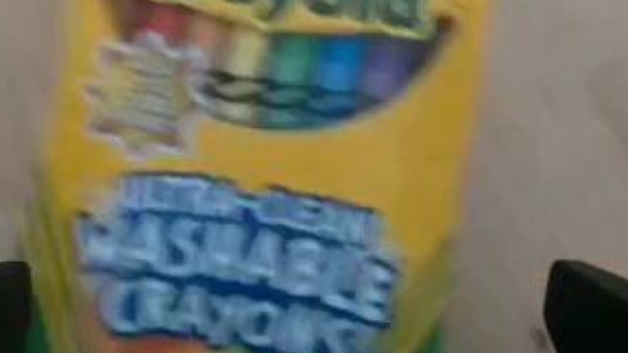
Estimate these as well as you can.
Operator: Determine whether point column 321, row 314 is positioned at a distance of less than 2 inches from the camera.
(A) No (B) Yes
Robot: A
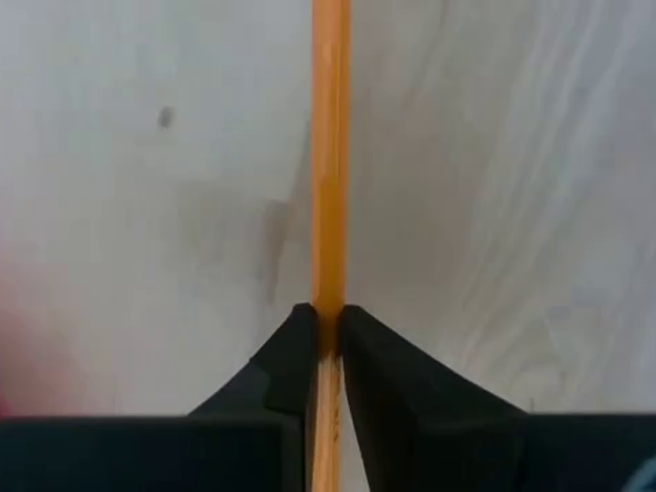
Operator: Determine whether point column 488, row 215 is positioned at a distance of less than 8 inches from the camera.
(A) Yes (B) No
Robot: A
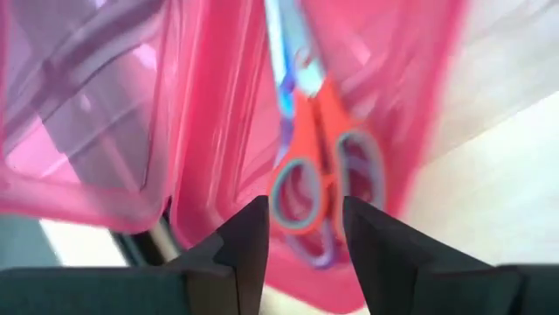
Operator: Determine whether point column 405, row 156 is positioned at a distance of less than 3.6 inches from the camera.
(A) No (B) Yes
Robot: A
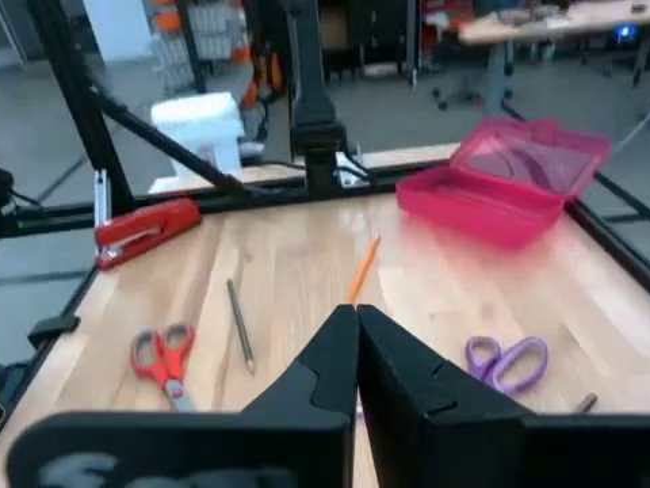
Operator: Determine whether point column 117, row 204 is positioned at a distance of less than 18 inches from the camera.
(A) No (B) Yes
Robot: A
